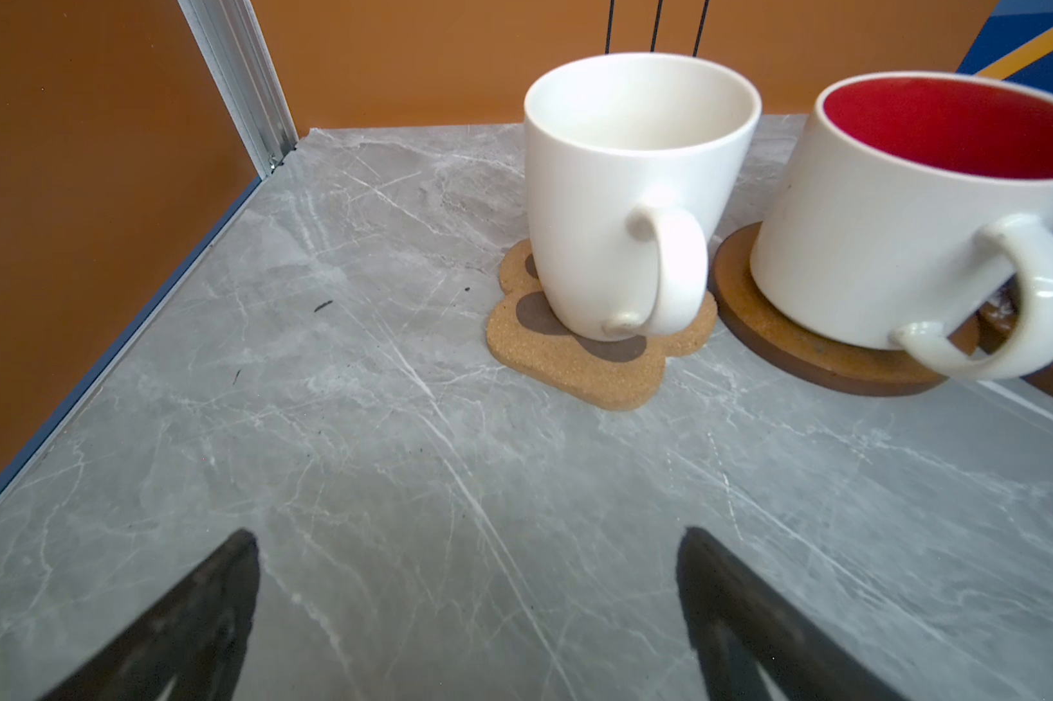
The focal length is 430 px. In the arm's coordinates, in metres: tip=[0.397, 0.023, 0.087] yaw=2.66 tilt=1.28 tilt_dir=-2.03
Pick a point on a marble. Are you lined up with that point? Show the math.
Marble: pixel (469, 514)
Where the gripper would land if it went straight down: (483, 642)
Gap right in the image ≈ -0.005 m
Gap up in the image ≈ 0.039 m
Image right, in the arm's axes = (cos(yaw), sin(yaw)) = (cos(2.66), sin(2.66)) = (-0.886, 0.463)
Image up, in the arm's axes = (-sin(yaw), cos(yaw)) = (-0.463, -0.886)
Move = gap right × image right + gap up × image up = -0.005 × (-0.886, 0.463) + 0.039 × (-0.463, -0.886) = (-0.014, -0.037) m
Target = tip + move = (0.397, 0.023) + (-0.014, -0.037) = (0.383, -0.014) m
Distance to move = √((-0.014)² + (-0.037)²) = 0.040 m
Lined up (within 0.02 m)? 0.040 ≥ 0.02, so no
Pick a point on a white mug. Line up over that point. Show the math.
White mug: pixel (640, 124)
Where the gripper would land if it went straight down: (483, 642)
Gap right in the image ≈ 0.082 m
Gap up in the image ≈ 0.160 m
Image right, in the arm's axes = (cos(yaw), sin(yaw)) = (cos(2.66), sin(2.66)) = (-0.886, 0.463)
Image up, in the arm's axes = (-sin(yaw), cos(yaw)) = (-0.463, -0.886)
Move = gap right × image right + gap up × image up = 0.082 × (-0.886, 0.463) + 0.160 × (-0.463, -0.886) = (-0.147, -0.104) m
Target = tip + move = (0.397, 0.023) + (-0.147, -0.104) = (0.250, -0.081) m
Distance to move = √((-0.147)² + (-0.104)²) = 0.180 m
Lined up before moving (within 0.02 m)? 0.180 ≥ 0.02, so no
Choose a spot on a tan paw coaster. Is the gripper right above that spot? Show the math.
Tan paw coaster: pixel (610, 375)
Where the gripper would land if it went straight down: (483, 642)
Gap right in the image ≈ 0.064 m
Gap up in the image ≈ 0.092 m
Image right, in the arm's axes = (cos(yaw), sin(yaw)) = (cos(2.66), sin(2.66)) = (-0.886, 0.463)
Image up, in the arm's axes = (-sin(yaw), cos(yaw)) = (-0.463, -0.886)
Move = gap right × image right + gap up × image up = 0.064 × (-0.886, 0.463) + 0.092 × (-0.463, -0.886) = (-0.099, -0.052) m
Target = tip + move = (0.397, 0.023) + (-0.099, -0.052) = (0.298, -0.029) m
Distance to move = √((-0.099)² + (-0.052)²) = 0.112 m
Lined up (within 0.02 m)? 0.112 ≥ 0.02, so no
